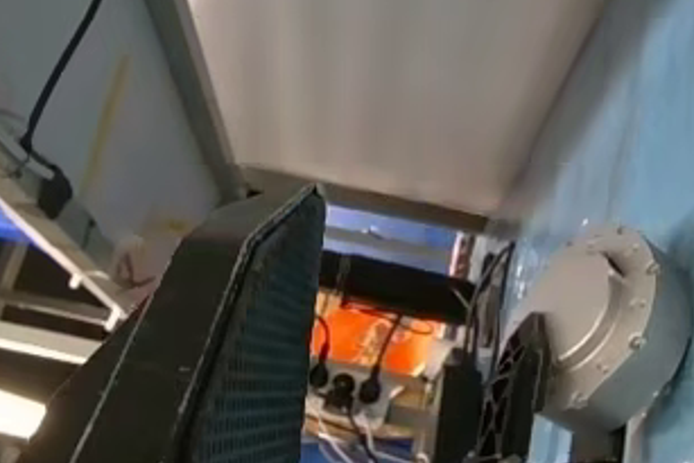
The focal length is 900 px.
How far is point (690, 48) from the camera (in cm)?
50.5
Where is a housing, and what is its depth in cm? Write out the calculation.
Position in the image: (611, 319)
Edges: (545, 388), (663, 263)
Size in the image = sqrt((663 - 545)^2 + (388 - 263)^2) = 172 px
Physical size: about 7.8 cm
Depth = focal length * physical size / size in the image = 900 * 7.8 / 172 = 40.8 cm
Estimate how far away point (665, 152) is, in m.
0.51
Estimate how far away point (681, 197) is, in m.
0.45
